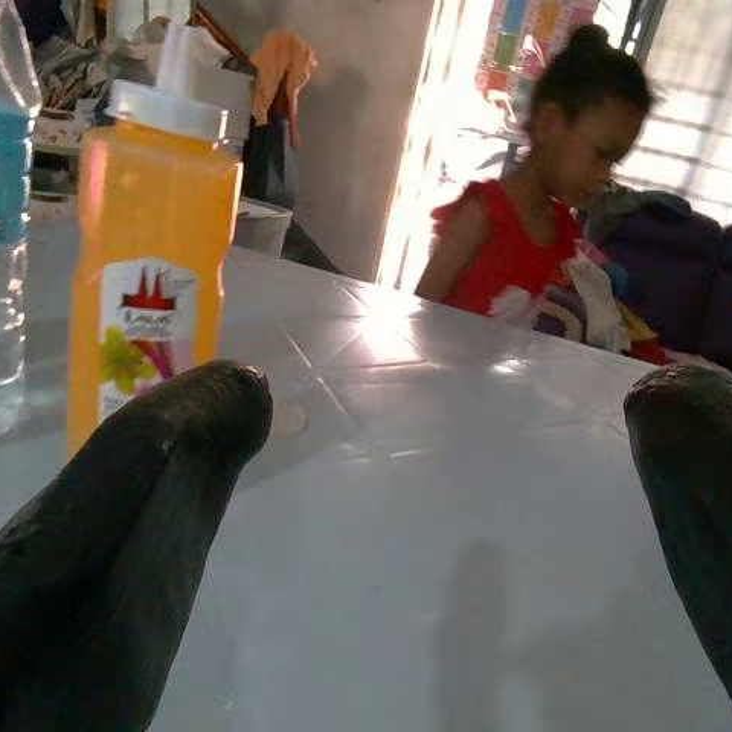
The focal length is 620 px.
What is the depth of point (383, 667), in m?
0.21
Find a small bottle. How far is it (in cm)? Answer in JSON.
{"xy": [159, 179], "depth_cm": 20.3}
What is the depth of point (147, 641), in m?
0.07
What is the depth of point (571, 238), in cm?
100.4
